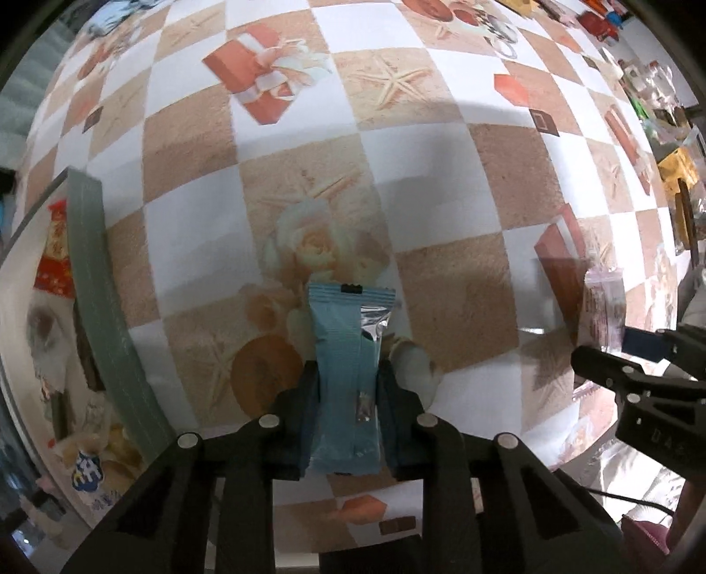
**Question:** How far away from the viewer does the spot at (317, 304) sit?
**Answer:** 11.6 cm

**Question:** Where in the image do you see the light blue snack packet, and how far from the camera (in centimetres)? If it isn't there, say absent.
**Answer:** (348, 366), 11.3 cm

